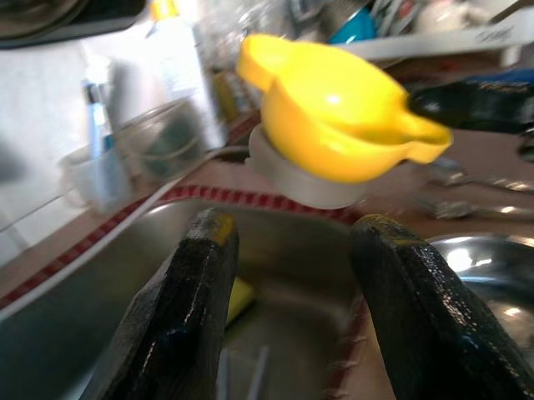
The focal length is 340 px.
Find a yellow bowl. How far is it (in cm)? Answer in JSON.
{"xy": [333, 112], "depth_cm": 28.7}
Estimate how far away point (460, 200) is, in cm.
33.1
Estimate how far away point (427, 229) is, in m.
0.306
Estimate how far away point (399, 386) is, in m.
0.073
